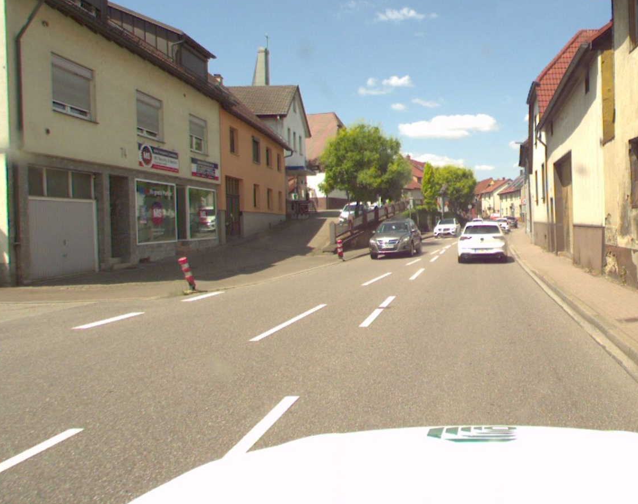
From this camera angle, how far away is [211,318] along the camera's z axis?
1002cm

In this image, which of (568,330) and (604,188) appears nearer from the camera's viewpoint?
(568,330)

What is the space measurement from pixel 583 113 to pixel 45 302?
12838 mm

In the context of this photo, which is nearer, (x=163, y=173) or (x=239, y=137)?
(x=163, y=173)

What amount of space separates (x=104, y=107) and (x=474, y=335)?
15.0m

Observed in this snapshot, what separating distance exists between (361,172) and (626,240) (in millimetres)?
22989

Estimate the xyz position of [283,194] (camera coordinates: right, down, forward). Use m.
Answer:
(-2.08, -4.10, 40.98)

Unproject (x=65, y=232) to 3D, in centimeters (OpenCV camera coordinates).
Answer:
(-649, -60, 1728)

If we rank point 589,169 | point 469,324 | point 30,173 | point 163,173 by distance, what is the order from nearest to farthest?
point 469,324 → point 589,169 → point 30,173 → point 163,173

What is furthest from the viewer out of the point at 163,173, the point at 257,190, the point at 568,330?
the point at 257,190

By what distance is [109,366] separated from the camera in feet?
23.2

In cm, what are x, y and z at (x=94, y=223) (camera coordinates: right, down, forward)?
(-624, -89, 1858)

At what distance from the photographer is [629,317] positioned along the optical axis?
6716mm

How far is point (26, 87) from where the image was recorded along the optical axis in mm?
15329

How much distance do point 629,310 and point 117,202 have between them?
1689cm

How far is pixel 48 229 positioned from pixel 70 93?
3758mm

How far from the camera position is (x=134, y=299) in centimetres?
1368

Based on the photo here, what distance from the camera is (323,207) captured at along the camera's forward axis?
190 feet

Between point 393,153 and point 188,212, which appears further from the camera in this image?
point 393,153

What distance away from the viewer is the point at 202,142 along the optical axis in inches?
1019

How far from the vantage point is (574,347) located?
596 centimetres

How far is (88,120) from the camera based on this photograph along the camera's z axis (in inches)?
706

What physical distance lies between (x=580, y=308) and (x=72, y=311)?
31.2 ft
